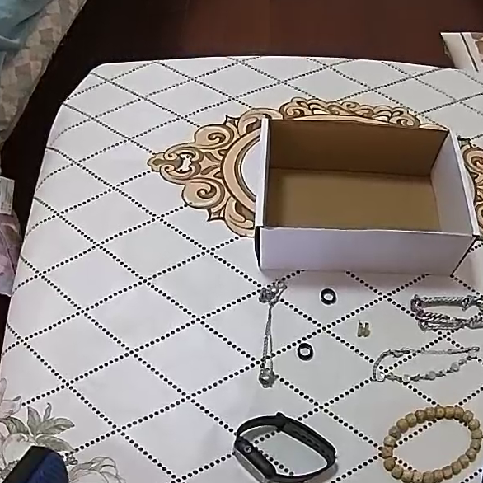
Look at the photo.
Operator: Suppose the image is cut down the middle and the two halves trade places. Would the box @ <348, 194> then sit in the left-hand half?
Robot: yes
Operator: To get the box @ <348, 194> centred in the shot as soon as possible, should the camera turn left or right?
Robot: right
